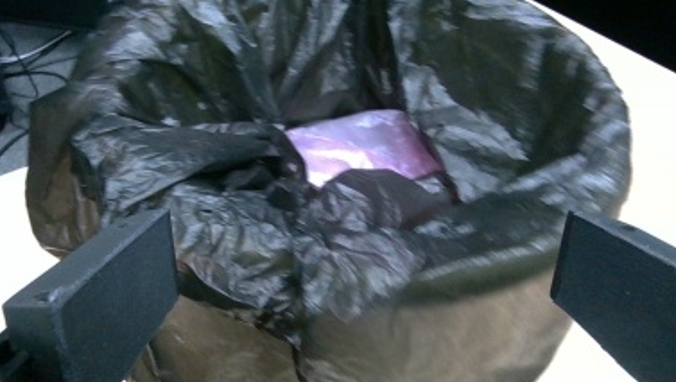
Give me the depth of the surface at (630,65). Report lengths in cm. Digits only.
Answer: 53.9
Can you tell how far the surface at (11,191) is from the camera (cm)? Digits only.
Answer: 35.9
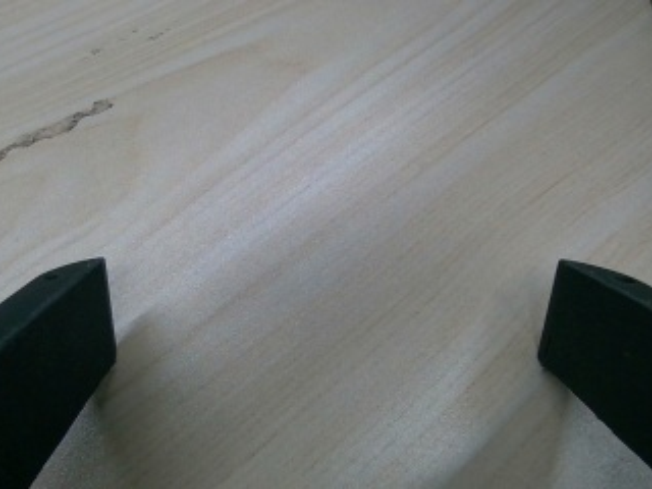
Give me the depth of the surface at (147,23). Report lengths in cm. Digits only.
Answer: 14.2
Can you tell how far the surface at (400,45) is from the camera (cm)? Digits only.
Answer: 14.5
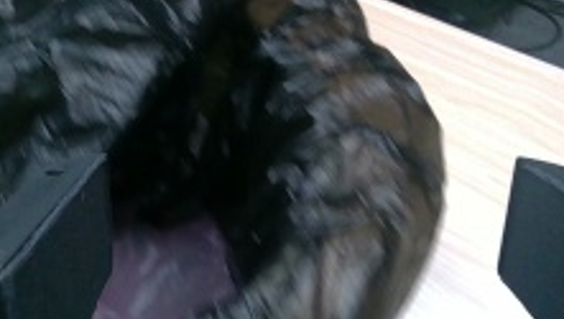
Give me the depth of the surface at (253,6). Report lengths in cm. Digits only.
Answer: 22.7
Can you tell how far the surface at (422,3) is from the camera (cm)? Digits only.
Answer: 177.0
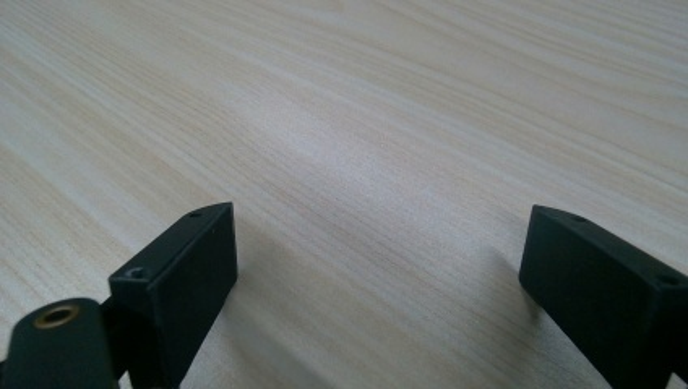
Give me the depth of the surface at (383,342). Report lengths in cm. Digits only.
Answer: 10.6
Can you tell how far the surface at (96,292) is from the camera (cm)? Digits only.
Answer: 11.5
